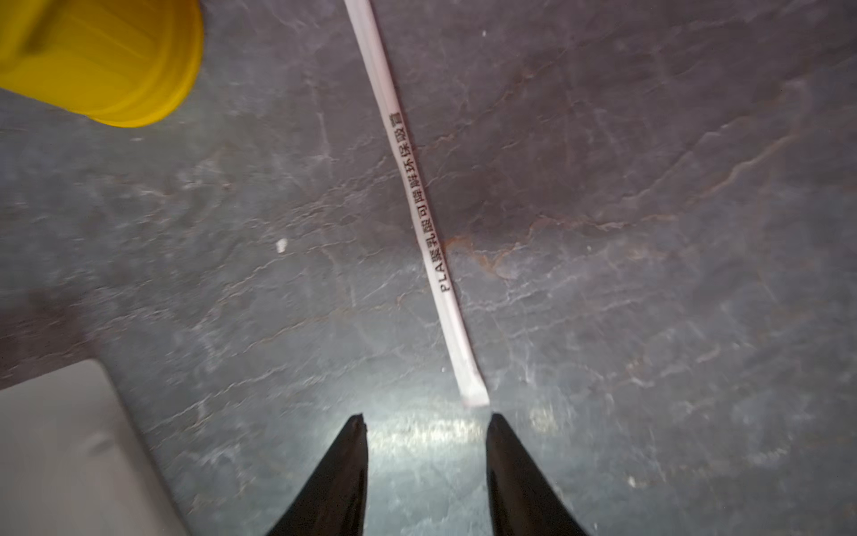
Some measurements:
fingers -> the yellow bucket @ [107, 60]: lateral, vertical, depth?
left by 13.8cm; up by 10.4cm; forward by 8.8cm
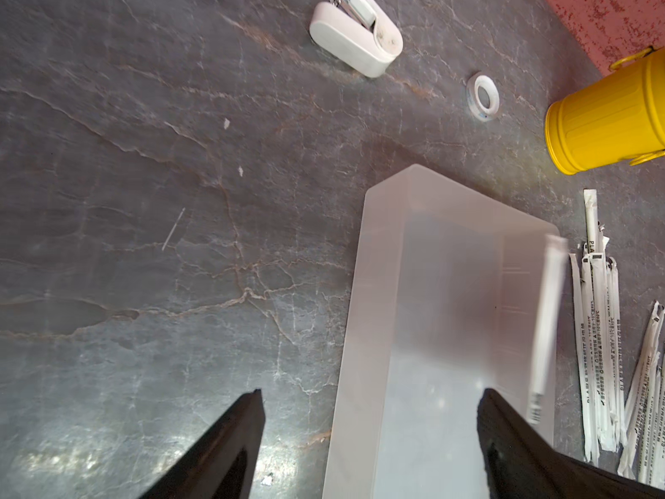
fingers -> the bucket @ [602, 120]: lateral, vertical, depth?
right by 25.8cm; up by 6.0cm; forward by 27.4cm
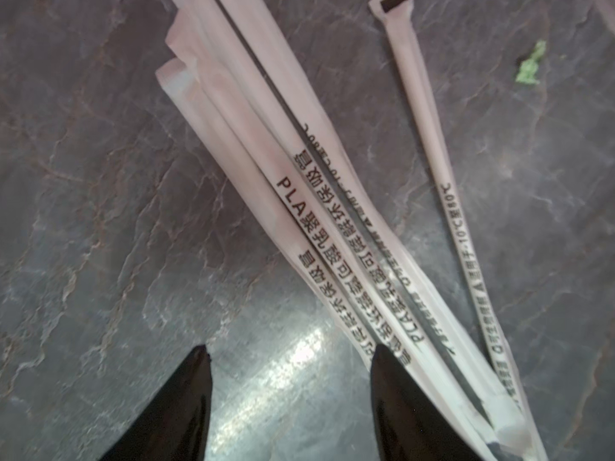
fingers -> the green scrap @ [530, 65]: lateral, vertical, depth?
right by 9.5cm; up by 8.3cm; forward by 6.2cm
